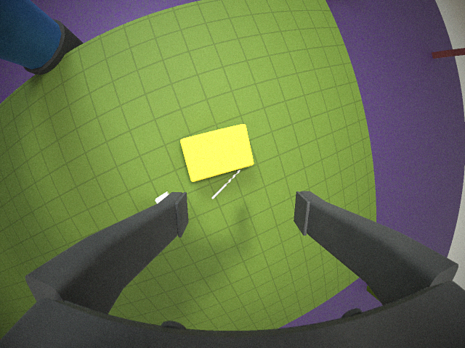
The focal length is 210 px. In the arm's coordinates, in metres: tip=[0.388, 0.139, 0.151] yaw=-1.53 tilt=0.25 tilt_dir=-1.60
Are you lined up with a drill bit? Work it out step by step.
Drill bit: at (224, 185)
Spot straight below the gripper: (212, 171)
Offset right in the picture ≈ 0.023 m
Offset up in the picture ≈ -0.027 m
Picture right, in the arm's axes = (cos(yaw), sin(yaw)) = (cos(-1.53), sin(-1.53)) = (0.041, -0.999)
Picture up, in the arm's axes = (-sin(yaw), cos(yaw)) = (0.999, 0.041)
Move = offset right * picture right + offset up * picture up = 0.023 * (0.041, -0.999) + (-0.027) * (0.999, 0.041) = (-0.026, -0.024) m
Goal = tip + move = (0.388, 0.139) + (-0.026, -0.024) = (0.362, 0.115) m
Distance to move = sqrt((-0.026)^2 + (-0.024)^2) = 0.035 m
Lined up (within 0.02 m)? 0.035 >= 0.02, so no
